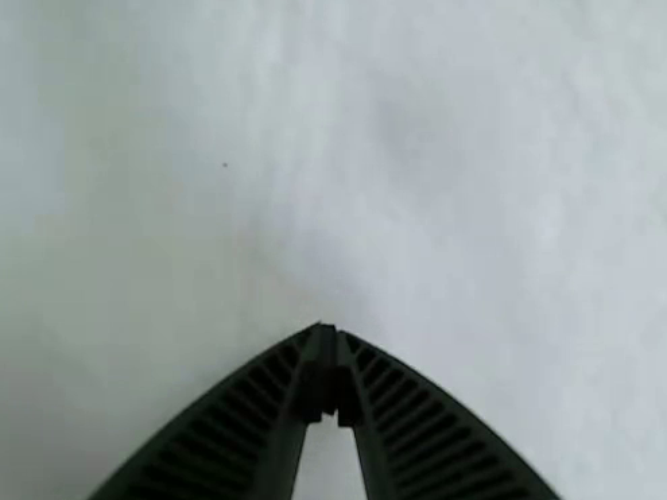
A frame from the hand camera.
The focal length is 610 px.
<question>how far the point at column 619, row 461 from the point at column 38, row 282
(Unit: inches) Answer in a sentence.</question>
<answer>The 3D distance between the point at column 619, row 461 and the point at column 38, row 282 comes to 5.7 in.</answer>
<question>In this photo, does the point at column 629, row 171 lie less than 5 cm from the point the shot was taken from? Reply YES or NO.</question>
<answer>NO</answer>
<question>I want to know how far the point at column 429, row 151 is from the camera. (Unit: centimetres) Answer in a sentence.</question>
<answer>The point at column 429, row 151 lies at roughly 13.4 cm from the camera.</answer>
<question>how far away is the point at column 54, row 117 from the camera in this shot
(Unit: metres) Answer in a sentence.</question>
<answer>The depth of the point at column 54, row 117 is 0.155 m.</answer>
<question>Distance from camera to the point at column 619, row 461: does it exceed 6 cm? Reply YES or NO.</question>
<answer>YES</answer>
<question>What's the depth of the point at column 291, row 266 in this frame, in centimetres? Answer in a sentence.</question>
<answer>In camera coordinates, the point at column 291, row 266 has a depth of 14.3 cm.</answer>
